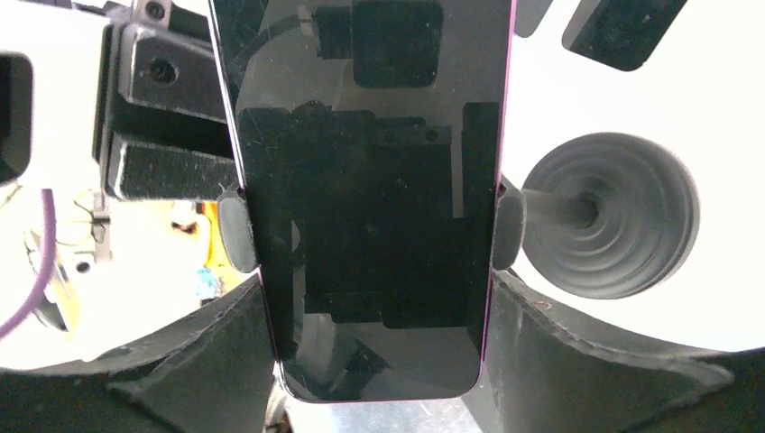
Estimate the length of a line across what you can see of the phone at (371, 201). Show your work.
True span ~ 7.4 cm
Endpoints: (246, 201), (495, 201)
Span in the image = 495 - 246 = 249 px
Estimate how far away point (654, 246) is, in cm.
25.7
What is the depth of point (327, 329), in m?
0.083
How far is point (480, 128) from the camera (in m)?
0.108
